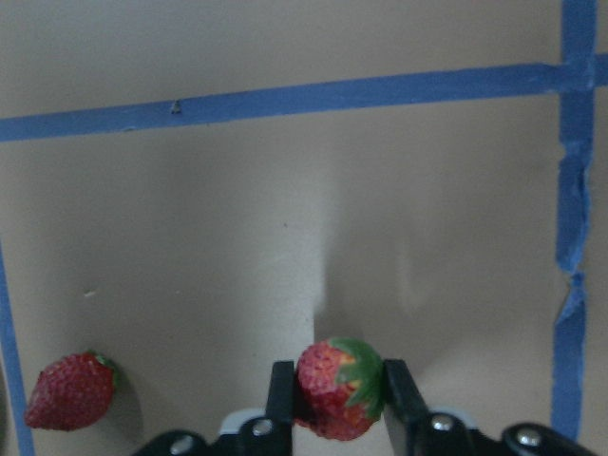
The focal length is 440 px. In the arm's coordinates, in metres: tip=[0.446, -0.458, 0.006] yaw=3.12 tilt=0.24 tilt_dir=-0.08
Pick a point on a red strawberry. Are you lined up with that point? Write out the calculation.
Red strawberry: pixel (72, 393)
Going straight down, the gripper lands at: (338, 388)
Gap right in the picture ≈ -0.105 m
Gap up in the picture ≈ -0.005 m
Picture right, in the arm's axes = (cos(yaw), sin(yaw)) = (cos(3.12), sin(3.12)) = (-1.000, 0.022)
Picture up, in the arm's axes = (-sin(yaw), cos(yaw)) = (-0.022, -1.000)
Move = gap right × picture right + gap up × picture up = -0.105 × (-1.000, 0.022) + (-0.005) × (-0.022, -1.000) = (0.105, 0.003) m
Target = tip + move = (0.446, -0.458) + (0.105, 0.003) = (0.551, -0.455) m
Distance to move = √(0.105² + 0.003²) = 0.105 m
Lined up (within 0.02 m)? 0.105 ≥ 0.02, so no
